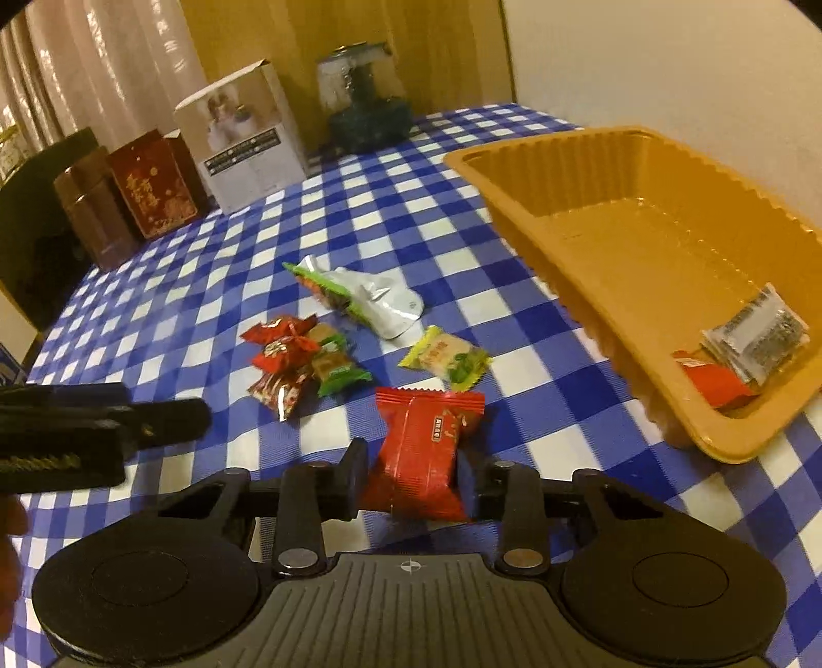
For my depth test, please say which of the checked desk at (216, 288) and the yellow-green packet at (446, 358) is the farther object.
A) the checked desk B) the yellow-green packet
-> A
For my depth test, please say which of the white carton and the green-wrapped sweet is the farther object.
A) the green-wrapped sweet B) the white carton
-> B
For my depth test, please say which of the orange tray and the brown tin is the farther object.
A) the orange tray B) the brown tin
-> B
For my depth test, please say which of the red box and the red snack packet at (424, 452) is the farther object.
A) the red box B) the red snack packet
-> A
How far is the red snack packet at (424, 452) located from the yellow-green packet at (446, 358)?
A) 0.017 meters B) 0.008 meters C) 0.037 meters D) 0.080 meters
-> D
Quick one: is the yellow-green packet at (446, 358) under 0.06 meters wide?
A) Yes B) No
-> A
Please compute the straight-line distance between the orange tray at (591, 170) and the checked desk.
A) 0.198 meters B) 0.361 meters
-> B
